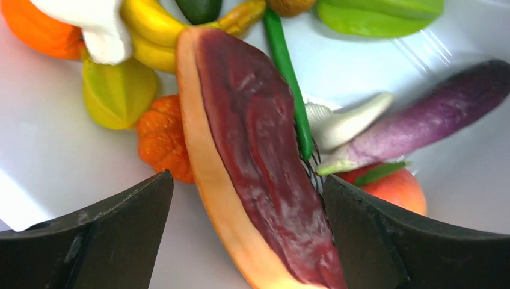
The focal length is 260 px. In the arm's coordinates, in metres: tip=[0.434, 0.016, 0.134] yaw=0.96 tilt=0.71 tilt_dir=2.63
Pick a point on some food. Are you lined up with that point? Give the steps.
Food: pixel (464, 97)
Spot straight below the gripper: (251, 166)
Offset right in the picture ≈ 0.161 m
Offset up in the picture ≈ 0.048 m
Picture right, in the arm's axes = (cos(yaw), sin(yaw)) = (cos(0.96), sin(0.96)) = (0.574, 0.819)
Picture up, in the arm's axes = (-sin(yaw), cos(yaw)) = (-0.819, 0.574)
Move = offset right × picture right + offset up × picture up = 0.161 × (0.574, 0.819) + 0.048 × (-0.819, 0.574) = (0.053, 0.159) m
Goal = tip + move = (0.434, 0.016) + (0.053, 0.159) = (0.487, 0.175) m
Length of the move = √(0.053² + 0.159²) = 0.168 m
Lined up (within 0.02 m)? 0.168 ≥ 0.02, so no
